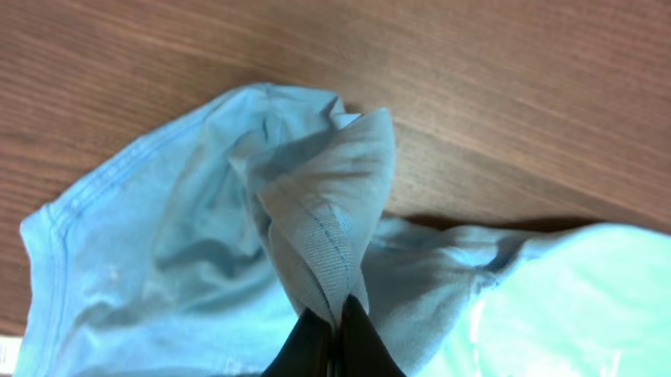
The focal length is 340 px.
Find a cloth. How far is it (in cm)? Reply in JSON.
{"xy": [222, 231], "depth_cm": 22.6}
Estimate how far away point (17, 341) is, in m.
0.226
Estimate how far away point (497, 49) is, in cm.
22.9
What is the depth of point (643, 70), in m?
0.239
